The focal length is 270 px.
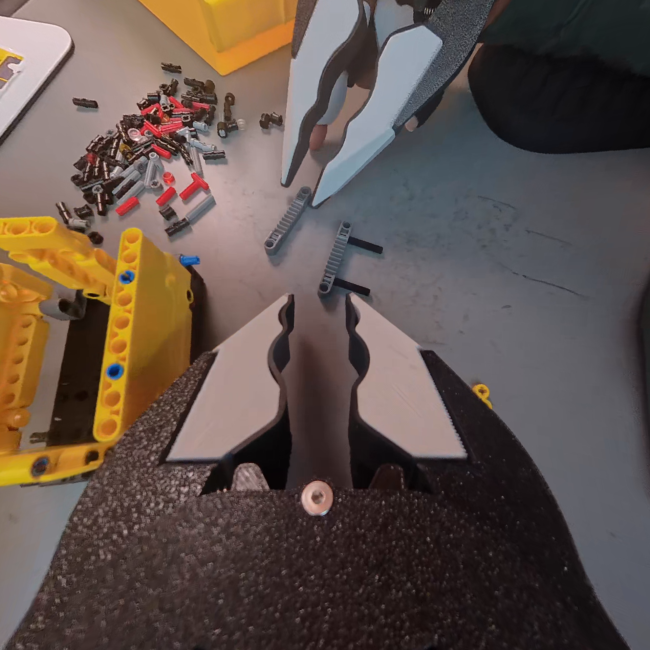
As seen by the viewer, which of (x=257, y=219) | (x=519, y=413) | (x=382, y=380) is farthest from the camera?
(x=257, y=219)

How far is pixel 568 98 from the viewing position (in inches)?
8.04

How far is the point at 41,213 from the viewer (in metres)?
0.186

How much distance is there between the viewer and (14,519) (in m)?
0.132

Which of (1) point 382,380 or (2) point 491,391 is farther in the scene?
(2) point 491,391

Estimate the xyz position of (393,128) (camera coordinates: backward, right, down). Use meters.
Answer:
(-0.153, 0.039, -0.111)

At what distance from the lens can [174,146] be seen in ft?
0.662

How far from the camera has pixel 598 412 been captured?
0.154 m

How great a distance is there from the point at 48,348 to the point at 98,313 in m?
0.051

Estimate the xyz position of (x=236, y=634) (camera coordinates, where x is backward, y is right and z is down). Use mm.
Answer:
(-38, -12, 43)

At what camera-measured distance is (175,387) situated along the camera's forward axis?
8.1 centimetres

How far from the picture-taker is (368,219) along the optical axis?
0.630ft

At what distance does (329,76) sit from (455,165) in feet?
0.368

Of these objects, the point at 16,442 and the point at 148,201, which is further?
the point at 148,201

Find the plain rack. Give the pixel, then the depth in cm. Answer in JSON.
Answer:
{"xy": [288, 219], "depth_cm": 18.4}

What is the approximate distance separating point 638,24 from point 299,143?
0.734ft

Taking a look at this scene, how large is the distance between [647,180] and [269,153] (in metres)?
0.288

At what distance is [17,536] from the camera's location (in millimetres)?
129
